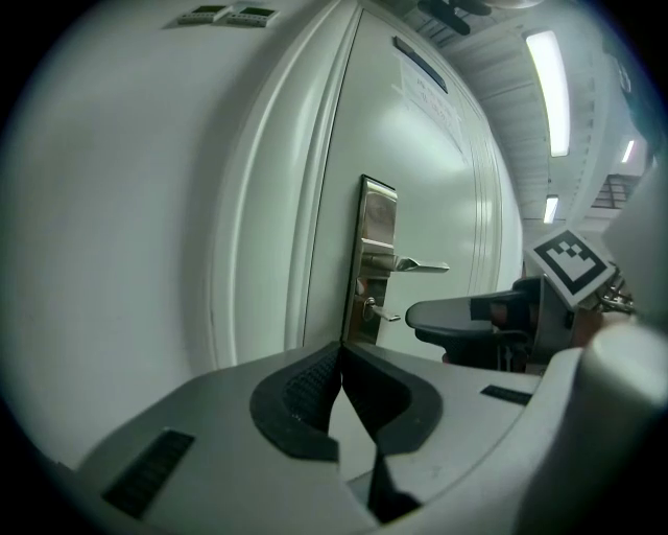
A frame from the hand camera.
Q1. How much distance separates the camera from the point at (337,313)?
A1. 22.5 centimeters

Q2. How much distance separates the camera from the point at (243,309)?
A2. 14.9 centimeters

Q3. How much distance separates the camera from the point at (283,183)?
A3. 15.9 centimeters

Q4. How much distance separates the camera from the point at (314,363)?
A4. 7.5 centimeters

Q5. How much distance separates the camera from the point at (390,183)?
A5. 24.6 centimeters

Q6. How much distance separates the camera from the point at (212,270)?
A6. 12.8 centimeters

